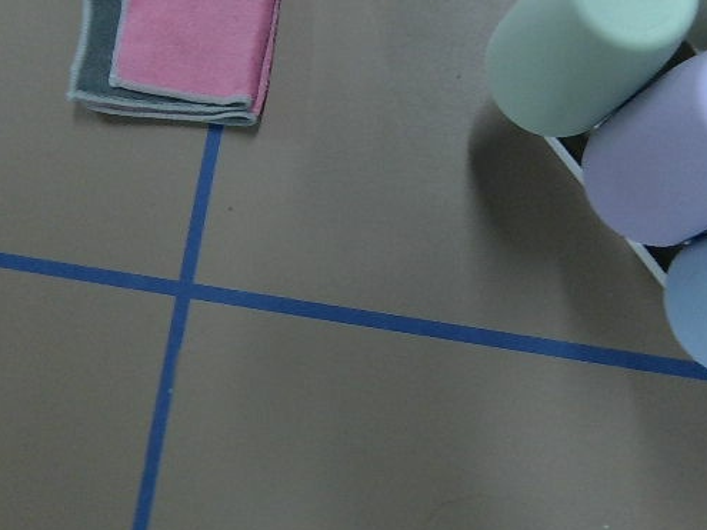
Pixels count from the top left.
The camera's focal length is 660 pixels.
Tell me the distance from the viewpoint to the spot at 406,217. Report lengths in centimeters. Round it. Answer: 42
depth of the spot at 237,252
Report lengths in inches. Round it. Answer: 17
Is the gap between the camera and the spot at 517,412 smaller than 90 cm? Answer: Yes.
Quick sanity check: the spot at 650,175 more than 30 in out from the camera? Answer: No.
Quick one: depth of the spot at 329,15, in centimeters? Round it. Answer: 44
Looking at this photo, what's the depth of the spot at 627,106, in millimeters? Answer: 303
